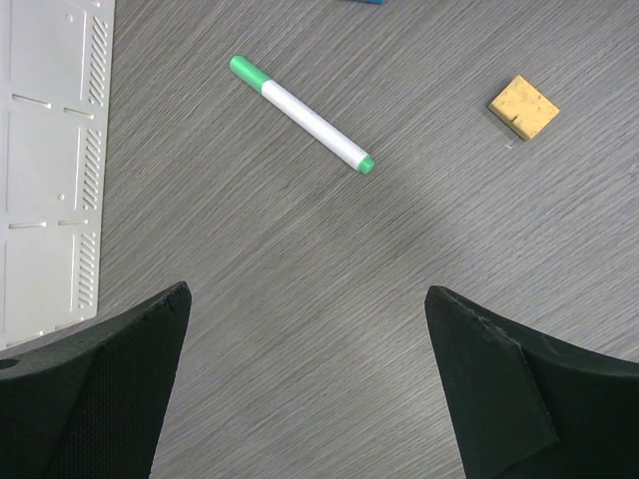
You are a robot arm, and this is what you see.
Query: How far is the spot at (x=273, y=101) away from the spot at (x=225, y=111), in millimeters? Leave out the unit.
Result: 40
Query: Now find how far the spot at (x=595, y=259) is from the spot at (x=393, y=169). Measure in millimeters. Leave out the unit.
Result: 136
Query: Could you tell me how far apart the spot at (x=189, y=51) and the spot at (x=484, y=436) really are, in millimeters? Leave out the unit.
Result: 301
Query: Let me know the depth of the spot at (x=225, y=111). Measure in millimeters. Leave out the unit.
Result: 285
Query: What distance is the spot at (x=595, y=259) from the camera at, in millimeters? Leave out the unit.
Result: 239
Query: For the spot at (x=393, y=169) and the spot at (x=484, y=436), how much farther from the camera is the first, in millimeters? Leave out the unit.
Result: 161
